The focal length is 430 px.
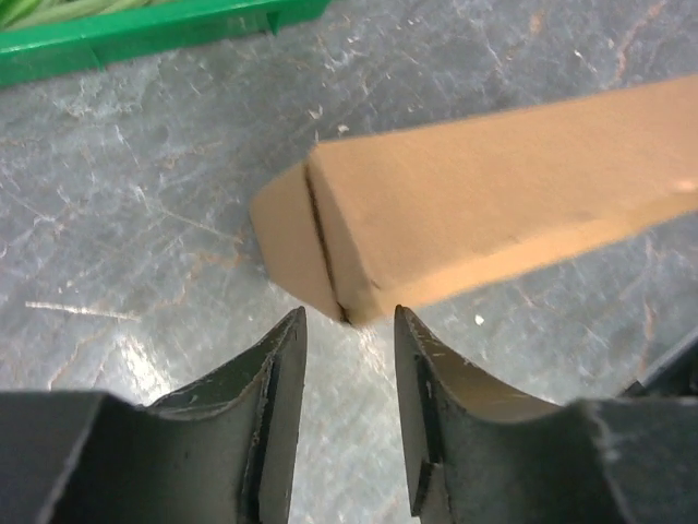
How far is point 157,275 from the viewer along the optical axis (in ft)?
0.993

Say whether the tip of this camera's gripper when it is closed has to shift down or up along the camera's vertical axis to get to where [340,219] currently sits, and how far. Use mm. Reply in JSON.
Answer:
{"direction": "up", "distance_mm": 34}

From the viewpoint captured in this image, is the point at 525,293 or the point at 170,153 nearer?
the point at 170,153

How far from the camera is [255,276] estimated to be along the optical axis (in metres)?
0.324

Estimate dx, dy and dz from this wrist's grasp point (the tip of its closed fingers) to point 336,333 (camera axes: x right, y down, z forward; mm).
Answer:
(-13, 37, 193)

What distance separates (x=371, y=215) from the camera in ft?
0.476

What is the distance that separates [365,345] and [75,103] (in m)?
0.273

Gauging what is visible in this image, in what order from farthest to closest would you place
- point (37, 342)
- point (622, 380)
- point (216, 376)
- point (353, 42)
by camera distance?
1. point (622, 380)
2. point (353, 42)
3. point (37, 342)
4. point (216, 376)

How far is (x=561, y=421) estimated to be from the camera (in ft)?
0.118

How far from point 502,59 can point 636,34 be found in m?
0.180

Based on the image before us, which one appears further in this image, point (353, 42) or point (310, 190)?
point (353, 42)

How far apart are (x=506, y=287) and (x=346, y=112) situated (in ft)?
0.693

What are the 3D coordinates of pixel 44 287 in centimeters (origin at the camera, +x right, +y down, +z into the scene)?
(-20.7, 1.6, 28.1)

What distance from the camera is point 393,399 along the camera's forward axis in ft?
1.167

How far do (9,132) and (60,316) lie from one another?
12.4 cm

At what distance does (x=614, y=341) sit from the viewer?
17.04 inches

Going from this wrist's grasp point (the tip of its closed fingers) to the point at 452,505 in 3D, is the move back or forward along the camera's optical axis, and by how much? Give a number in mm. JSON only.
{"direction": "back", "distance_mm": 78}

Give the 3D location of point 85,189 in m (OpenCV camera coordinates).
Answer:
(-0.185, -0.050, 0.290)

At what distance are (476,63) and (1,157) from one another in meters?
0.377

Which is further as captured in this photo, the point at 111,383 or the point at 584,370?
the point at 584,370

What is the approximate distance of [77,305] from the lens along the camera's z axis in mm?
287

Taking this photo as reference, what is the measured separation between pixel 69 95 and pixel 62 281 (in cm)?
12.6

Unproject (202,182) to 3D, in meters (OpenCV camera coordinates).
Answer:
(-0.113, -0.059, 0.314)

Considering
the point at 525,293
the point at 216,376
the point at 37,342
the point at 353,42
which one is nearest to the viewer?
the point at 216,376

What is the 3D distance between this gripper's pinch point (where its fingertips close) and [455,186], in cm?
6.3

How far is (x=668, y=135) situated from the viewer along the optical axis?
0.643 ft

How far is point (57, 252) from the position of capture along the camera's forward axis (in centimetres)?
28.4
